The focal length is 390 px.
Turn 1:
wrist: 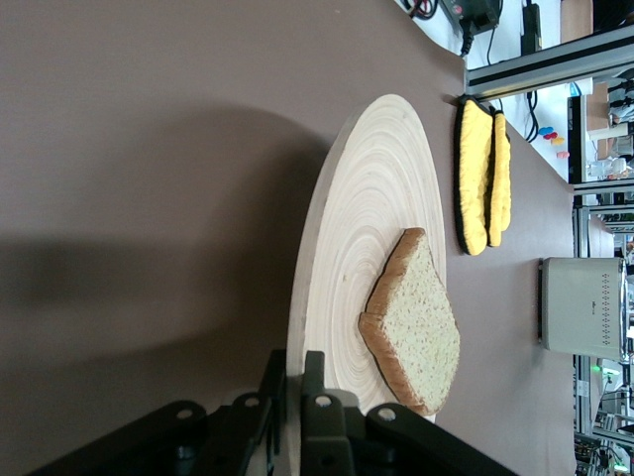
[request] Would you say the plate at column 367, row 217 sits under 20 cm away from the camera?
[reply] No
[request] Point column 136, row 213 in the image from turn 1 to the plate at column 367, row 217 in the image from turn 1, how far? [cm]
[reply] 14.5 cm
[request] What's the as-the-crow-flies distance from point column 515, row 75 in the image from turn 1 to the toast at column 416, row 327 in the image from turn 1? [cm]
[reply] 41.0 cm
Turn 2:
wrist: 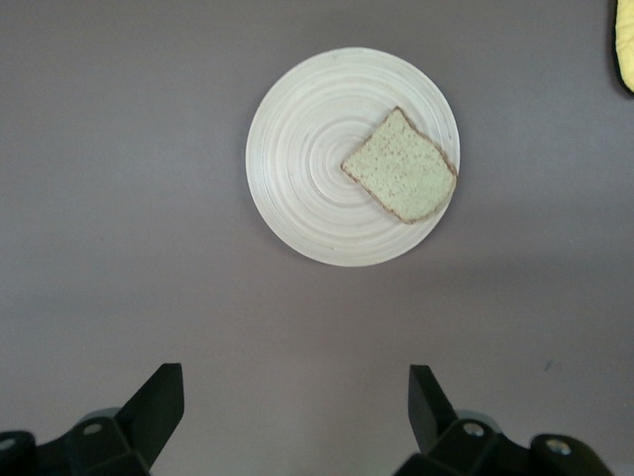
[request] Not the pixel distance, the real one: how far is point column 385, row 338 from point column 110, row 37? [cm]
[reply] 63.0 cm
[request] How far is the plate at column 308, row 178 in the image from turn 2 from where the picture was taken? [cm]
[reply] 57.7 cm
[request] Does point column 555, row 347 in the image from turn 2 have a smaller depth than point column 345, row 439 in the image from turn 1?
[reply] No
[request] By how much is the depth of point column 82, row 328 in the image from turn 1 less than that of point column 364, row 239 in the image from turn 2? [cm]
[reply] 39.5 cm
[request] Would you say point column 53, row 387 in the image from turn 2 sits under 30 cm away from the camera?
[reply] No
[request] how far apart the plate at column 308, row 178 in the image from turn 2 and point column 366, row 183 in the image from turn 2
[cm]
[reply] 8.7 cm
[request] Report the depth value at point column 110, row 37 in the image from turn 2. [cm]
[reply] 57.5 cm
